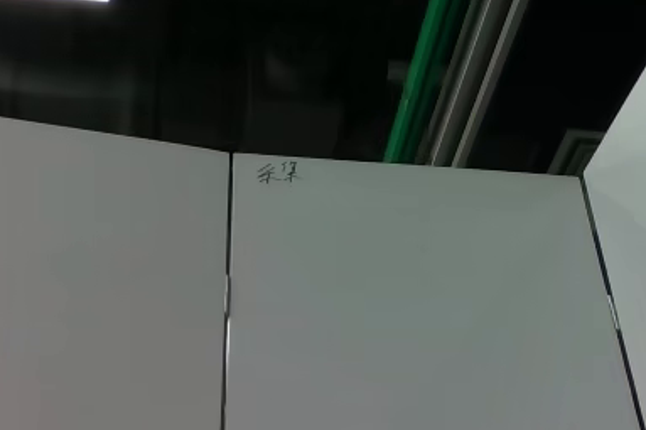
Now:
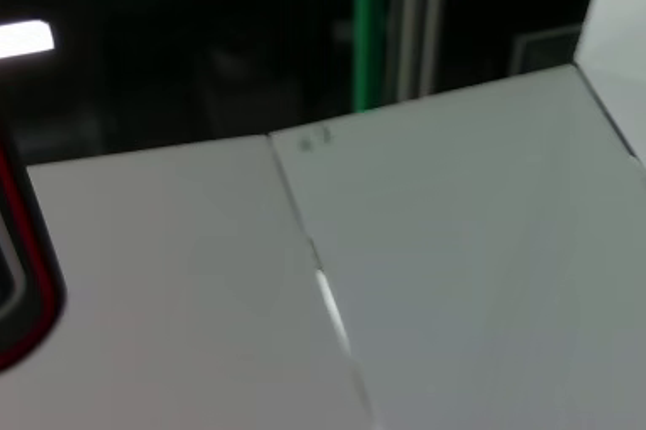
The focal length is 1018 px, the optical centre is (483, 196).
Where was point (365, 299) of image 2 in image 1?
[262, 358]
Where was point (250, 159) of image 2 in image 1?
[202, 171]
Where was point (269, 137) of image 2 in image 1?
[231, 155]
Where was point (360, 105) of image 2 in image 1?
[392, 151]
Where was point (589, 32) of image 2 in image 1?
[601, 151]
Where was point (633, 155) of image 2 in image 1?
[609, 294]
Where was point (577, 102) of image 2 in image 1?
[569, 216]
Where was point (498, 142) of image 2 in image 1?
[470, 233]
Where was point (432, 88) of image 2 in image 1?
[466, 157]
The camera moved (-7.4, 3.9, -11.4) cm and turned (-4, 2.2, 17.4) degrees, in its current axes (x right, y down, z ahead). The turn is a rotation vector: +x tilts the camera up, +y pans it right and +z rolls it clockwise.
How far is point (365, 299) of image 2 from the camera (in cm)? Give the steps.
Same point in image 1: (262, 358)
Lens distortion: small
With the camera's turn undone = (262, 358) rotated by (4, -2.2, -17.4) degrees = (272, 352)
Disparity in x = 272 - 365 = -93 px
Pixels from centre = 272 - 483 = -211 px
Depth = (focal length * move right - pixels from centre * move ahead) / disparity = (1018 * (-7.4) - (-211) * (-11.4)) / (-93) = (-7533.2 - 2405.4) / (-93) = -9938.6 / (-93) = 106.9 cm
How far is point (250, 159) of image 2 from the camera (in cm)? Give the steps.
Same point in image 1: (202, 171)
Lens distortion: small
With the camera's turn undone = (202, 171) rotated by (4, -2.2, -17.4) degrees = (154, 192)
Disparity in x = 154 - 250 = -96 px
Pixels from centre = 154 - 483 = -329 px
Depth = (focal length * move right - pixels from centre * move ahead) / disparity = (1018 * (-7.4) - (-329) * (-11.4)) / (-96) = (-7533.2 - 3750.6) / (-96) = -11283.8 / (-96) = 117.5 cm
